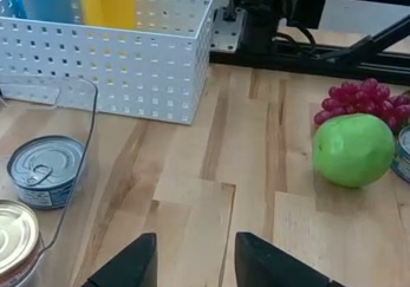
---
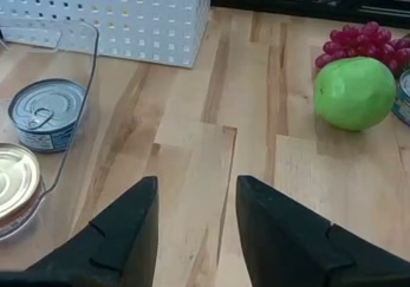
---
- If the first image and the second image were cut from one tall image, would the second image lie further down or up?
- down
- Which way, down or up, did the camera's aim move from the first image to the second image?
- down
